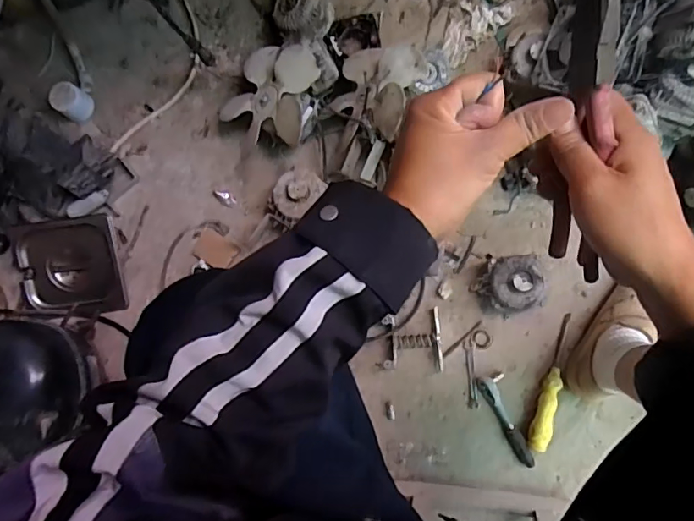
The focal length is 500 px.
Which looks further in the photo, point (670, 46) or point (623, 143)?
point (670, 46)

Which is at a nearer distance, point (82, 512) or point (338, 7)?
point (82, 512)

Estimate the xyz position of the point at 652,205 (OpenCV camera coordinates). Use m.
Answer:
(0.171, -0.031, 0.280)

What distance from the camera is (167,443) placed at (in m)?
0.252

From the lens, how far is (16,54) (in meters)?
0.845

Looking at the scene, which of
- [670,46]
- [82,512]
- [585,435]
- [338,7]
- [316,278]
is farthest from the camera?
[338,7]

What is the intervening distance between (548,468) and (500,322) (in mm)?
225

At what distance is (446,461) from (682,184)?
0.561m

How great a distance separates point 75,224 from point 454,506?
2.321ft

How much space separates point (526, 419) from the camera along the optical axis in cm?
74.5

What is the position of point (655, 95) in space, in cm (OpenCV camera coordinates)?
(41.1, -21.9, 66.6)

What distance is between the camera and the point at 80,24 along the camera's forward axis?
2.761ft

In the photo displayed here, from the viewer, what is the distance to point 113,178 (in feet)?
2.638

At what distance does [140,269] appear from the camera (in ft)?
2.658

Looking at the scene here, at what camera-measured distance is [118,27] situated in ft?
2.733

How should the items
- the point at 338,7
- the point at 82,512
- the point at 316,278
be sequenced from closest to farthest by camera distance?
the point at 82,512
the point at 316,278
the point at 338,7

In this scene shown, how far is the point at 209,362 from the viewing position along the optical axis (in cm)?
27.4

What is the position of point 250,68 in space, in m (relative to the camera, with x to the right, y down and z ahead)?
(-0.147, -0.293, 0.761)

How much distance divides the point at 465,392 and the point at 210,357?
0.570 meters

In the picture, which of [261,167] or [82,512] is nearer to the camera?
[82,512]

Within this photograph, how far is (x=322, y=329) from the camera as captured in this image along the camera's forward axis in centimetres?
27.8

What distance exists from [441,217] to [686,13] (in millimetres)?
555
